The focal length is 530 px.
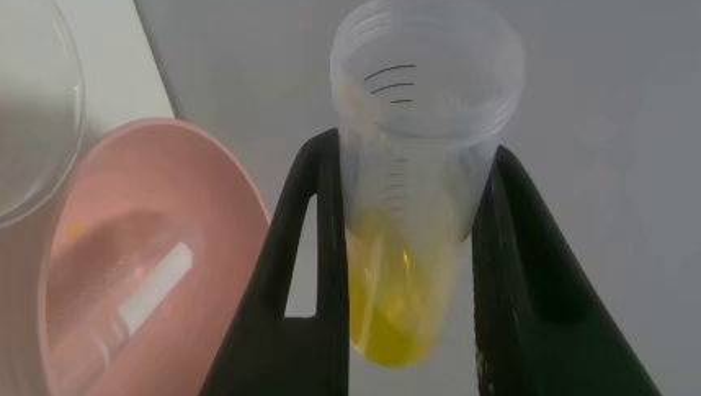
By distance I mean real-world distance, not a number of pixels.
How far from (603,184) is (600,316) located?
234 mm

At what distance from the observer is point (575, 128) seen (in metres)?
0.282

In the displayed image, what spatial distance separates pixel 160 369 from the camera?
0.266m

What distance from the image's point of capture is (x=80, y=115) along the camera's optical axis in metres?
0.279

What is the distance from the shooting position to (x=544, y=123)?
0.935ft

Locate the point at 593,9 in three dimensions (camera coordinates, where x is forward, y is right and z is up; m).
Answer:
(0.258, 0.122, 0.095)

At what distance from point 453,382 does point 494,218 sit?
0.956 ft

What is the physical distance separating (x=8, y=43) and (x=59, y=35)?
0.102 ft

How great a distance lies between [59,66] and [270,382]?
10.21 inches

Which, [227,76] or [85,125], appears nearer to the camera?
[85,125]

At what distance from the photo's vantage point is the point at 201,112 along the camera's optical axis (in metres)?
0.340

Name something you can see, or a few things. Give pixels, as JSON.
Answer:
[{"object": "clear tube", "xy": [136, 310]}]

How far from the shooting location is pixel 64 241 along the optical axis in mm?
238

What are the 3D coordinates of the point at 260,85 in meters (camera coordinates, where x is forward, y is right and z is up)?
(0.323, -0.055, 0.069)

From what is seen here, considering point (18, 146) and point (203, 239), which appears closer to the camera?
point (18, 146)

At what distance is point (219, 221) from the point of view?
0.924 feet

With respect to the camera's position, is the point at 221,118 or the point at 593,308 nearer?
the point at 593,308

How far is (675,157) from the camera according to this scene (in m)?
0.273
